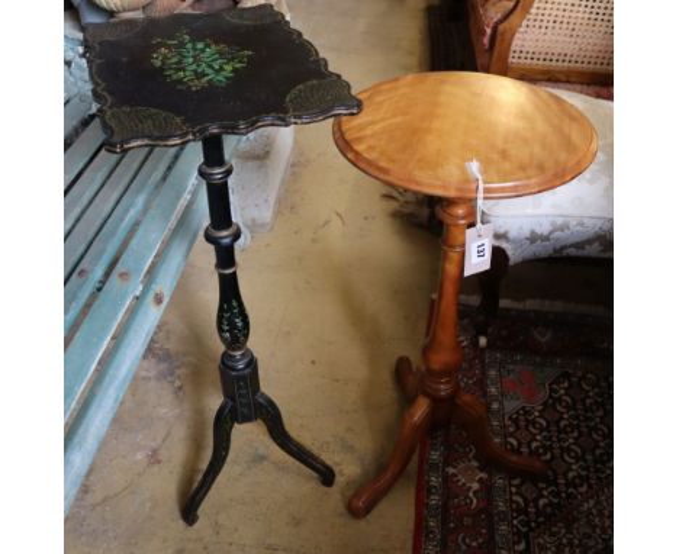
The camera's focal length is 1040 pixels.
### What's the distance to the turned walnut stem from the camera position? (Unit: metres) Digits only.
1.76

### What's the distance to the satin walnut tripod table seen at [434, 164] from the camera position? (Unit: metres) Digits only.
1.54

### What's the distance to the surface at [560, 38] from the camera position? (Unit: metres) Digits only.
2.45

### What's the distance to the carved table foot seen at [215, 460] from the camera position? (Unit: metres) Digits only.
1.83

### What's the distance to the surface at [389, 92] from the camera position? (Unit: metres) Digits only.
1.72

